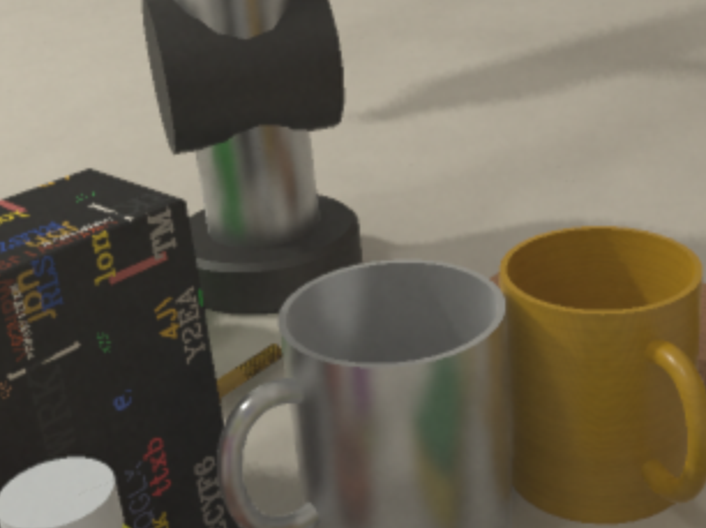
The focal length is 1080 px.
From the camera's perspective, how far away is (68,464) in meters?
0.297

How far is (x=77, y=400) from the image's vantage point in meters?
0.391

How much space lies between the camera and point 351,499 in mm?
422

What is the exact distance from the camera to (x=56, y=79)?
1217mm

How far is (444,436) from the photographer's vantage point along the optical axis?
0.406m

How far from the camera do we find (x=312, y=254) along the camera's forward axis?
2.158 ft

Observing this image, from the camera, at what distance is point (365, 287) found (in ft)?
1.548
